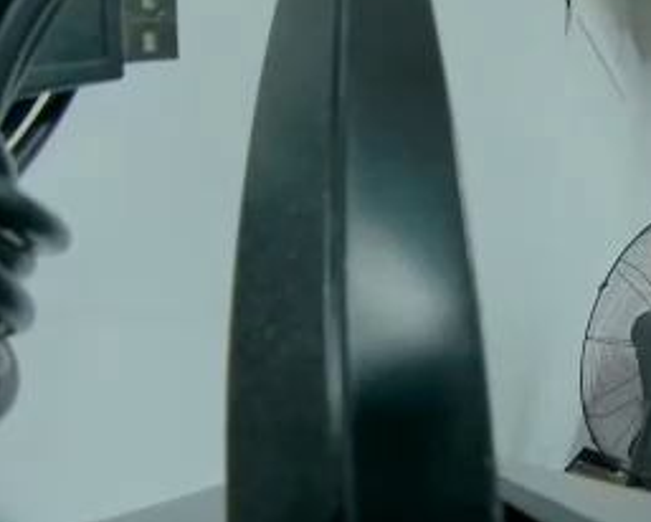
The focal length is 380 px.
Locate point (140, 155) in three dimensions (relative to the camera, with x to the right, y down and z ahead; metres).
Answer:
(-0.220, -0.122, 0.435)

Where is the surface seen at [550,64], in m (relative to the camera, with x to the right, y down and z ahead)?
(0.714, -0.655, 1.024)

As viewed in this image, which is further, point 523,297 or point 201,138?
point 523,297

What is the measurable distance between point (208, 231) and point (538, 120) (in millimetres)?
1015

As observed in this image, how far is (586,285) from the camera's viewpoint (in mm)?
1501

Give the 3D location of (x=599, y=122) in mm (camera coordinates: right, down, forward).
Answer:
(1198, -633, 1372)

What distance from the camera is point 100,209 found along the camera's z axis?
0.418 meters

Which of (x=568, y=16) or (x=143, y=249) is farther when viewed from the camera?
(x=568, y=16)

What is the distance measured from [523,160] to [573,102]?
0.509 m

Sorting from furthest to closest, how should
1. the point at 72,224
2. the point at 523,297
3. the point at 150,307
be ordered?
1. the point at 523,297
2. the point at 150,307
3. the point at 72,224

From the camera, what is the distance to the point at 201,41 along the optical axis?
0.450 meters

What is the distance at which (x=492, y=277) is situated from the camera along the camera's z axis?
94.0cm

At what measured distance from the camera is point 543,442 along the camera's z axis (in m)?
1.458

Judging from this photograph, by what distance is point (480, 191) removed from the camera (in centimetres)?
85.2

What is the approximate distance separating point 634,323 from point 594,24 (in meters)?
1.343

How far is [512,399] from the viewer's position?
44.97 inches

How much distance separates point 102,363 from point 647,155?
2.833m

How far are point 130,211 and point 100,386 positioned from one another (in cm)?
21.2

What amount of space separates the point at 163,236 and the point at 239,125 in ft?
0.572

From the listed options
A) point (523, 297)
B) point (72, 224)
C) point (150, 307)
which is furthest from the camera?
point (523, 297)

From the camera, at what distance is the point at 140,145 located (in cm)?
43.3

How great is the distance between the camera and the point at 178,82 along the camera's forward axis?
0.445 metres
